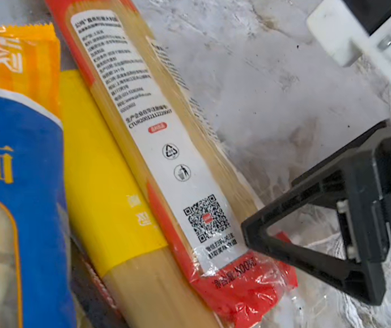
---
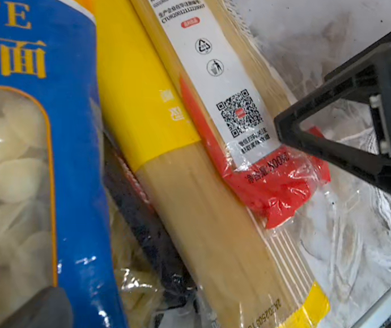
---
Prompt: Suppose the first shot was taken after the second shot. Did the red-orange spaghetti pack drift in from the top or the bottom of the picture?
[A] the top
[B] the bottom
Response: [A] the top

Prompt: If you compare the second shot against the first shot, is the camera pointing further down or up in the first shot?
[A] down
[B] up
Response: [B] up

